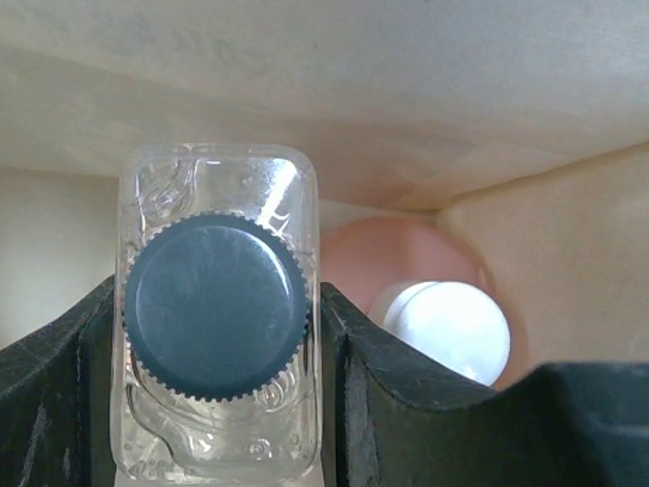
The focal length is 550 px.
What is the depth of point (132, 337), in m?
0.103
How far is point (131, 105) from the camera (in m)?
0.205
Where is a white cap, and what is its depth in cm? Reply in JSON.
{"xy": [448, 319], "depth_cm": 14.5}
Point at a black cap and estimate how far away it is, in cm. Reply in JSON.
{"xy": [217, 303], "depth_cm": 10.3}
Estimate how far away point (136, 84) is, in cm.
18.5
